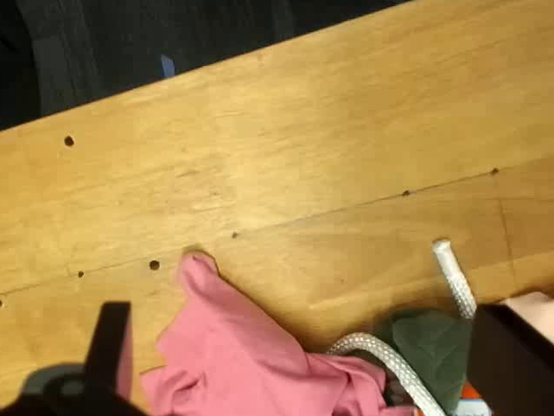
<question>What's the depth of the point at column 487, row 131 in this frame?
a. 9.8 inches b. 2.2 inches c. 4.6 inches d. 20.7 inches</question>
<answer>d</answer>
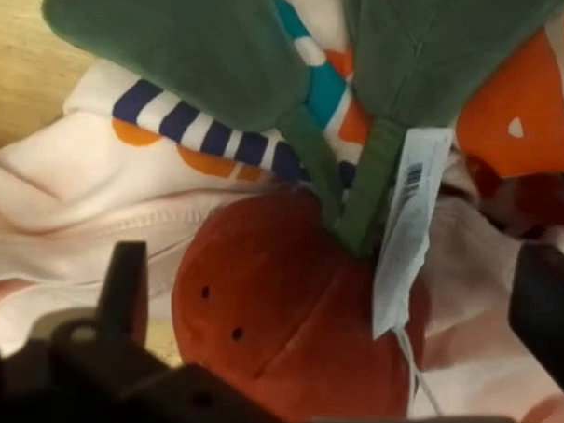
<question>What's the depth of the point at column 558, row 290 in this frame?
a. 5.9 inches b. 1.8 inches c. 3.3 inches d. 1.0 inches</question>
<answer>a</answer>
